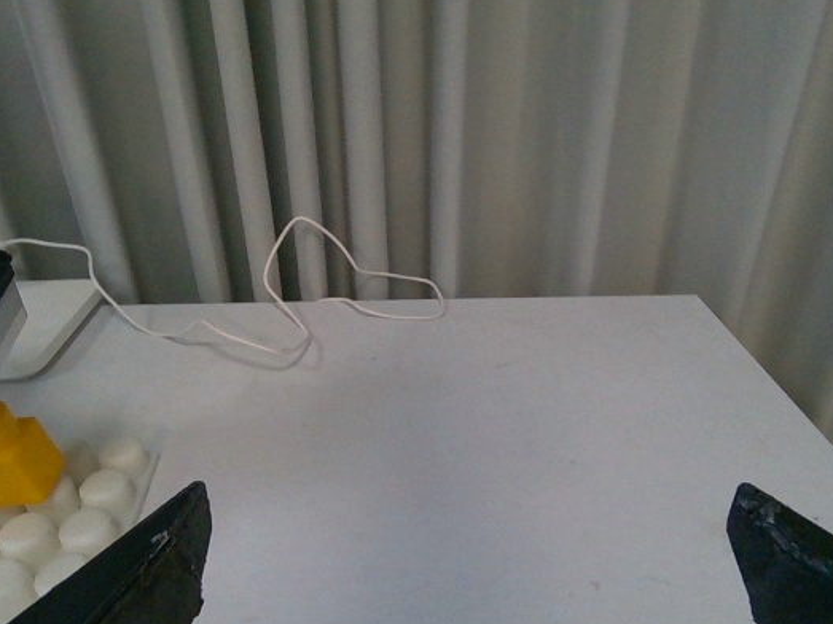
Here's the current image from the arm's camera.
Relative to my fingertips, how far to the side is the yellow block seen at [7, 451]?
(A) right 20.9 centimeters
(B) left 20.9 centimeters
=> (B) left 20.9 centimeters
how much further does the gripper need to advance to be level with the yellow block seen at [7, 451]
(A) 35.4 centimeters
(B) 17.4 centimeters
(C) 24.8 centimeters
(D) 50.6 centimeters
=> (B) 17.4 centimeters
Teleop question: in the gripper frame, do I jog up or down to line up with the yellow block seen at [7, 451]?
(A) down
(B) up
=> (A) down
